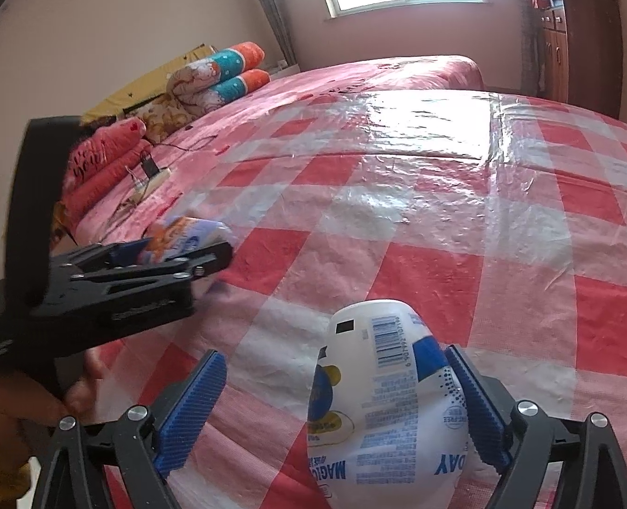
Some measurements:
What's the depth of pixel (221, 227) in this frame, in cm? approx. 18.1 cm
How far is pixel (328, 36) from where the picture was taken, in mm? approx. 2154 mm
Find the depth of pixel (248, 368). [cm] approx. 13.9 cm
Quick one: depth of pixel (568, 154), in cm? approx. 16.6 cm
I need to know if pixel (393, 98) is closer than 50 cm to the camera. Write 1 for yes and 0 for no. 1
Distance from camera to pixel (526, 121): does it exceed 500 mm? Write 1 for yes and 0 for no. 0
